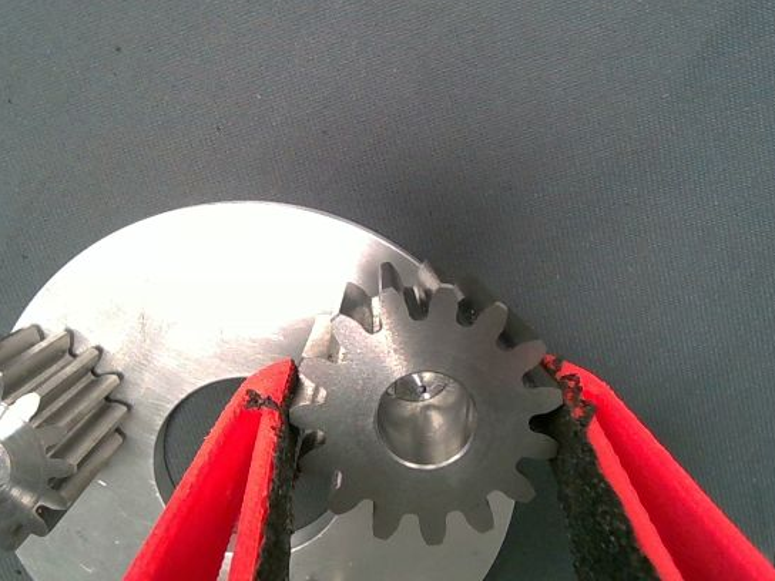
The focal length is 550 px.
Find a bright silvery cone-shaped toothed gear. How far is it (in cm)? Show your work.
Pixel: (418, 406)
Endpoints: (377, 535), (470, 301)
Span in the image = √((470 - 377)² + (535 - 301)²) = 252 px
Actual span ≈ 3.9 cm
Depth = focal length × actual span / span in the image = 550 × 3.9 / 252 = 8.5 cm
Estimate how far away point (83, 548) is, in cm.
14.4
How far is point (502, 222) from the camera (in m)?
0.14
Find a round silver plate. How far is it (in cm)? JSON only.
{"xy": [194, 296], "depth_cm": 13.2}
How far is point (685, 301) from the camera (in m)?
0.14
